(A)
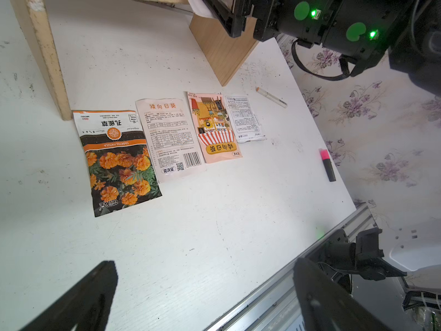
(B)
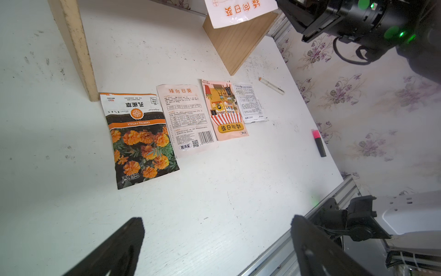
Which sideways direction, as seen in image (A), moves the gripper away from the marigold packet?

right

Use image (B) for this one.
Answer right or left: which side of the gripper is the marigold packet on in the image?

left

